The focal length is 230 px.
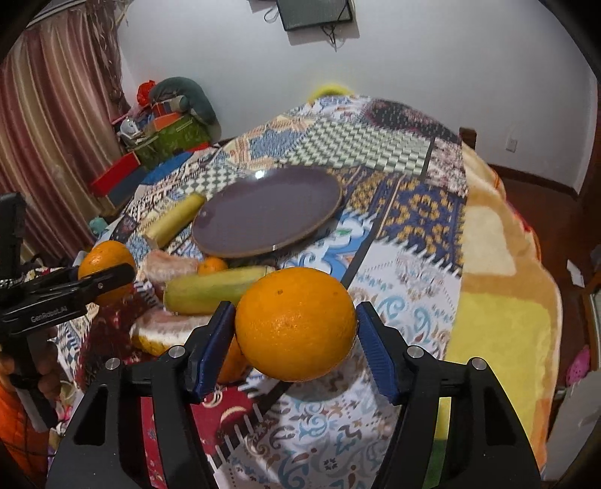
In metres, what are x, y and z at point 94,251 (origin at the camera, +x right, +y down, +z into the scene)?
(-0.185, 0.002, 0.158)

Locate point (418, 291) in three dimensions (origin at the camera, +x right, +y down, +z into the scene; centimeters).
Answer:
(10.2, 3.5, 16.9)

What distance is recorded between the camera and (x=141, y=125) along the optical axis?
1.356 metres

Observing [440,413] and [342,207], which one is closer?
[440,413]

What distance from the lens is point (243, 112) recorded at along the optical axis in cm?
145.0

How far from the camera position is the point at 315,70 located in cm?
110.3

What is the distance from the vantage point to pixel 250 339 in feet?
0.321

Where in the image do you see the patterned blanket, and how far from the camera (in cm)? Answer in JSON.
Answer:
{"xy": [413, 241], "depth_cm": 20.5}

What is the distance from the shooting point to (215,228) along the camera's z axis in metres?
0.290

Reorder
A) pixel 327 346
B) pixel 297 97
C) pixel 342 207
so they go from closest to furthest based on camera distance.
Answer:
pixel 327 346, pixel 342 207, pixel 297 97

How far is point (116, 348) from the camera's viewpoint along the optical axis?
0.171 m

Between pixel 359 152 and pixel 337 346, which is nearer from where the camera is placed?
pixel 337 346

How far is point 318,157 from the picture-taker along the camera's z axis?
1.328ft

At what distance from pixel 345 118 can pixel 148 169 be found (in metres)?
1.647

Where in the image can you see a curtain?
[45, 132]

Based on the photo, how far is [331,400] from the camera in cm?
12.5

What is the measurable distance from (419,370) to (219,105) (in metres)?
1.876

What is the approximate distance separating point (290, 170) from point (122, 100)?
2176mm

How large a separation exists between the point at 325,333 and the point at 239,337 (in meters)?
0.041
